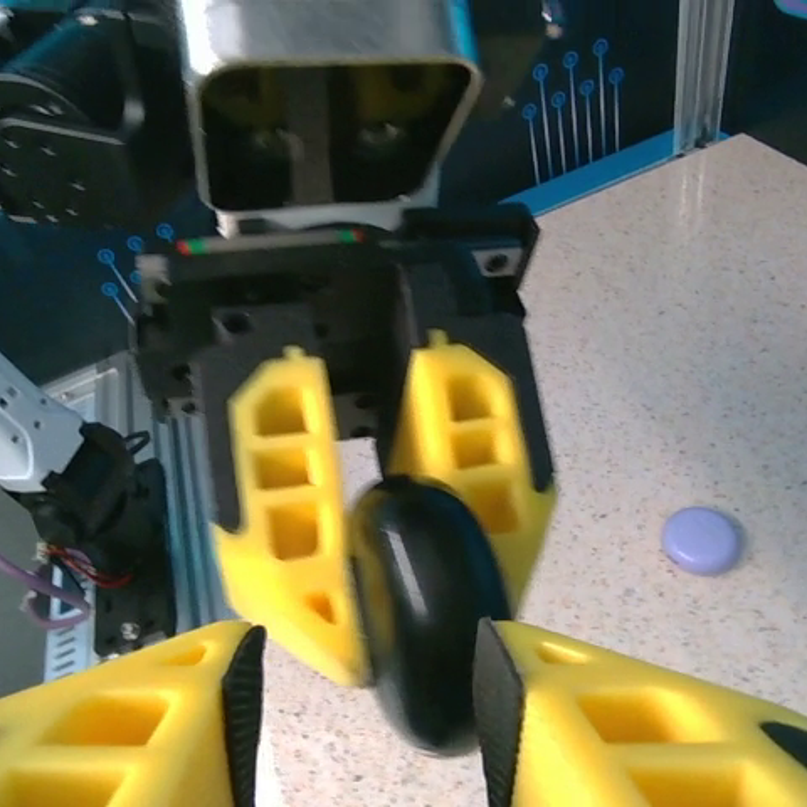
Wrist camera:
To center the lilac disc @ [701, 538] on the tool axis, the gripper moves 23cm right and 20cm down.
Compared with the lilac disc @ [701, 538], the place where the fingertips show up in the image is lower.
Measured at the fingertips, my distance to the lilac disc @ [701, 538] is 43cm.
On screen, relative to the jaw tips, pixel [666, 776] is lower.
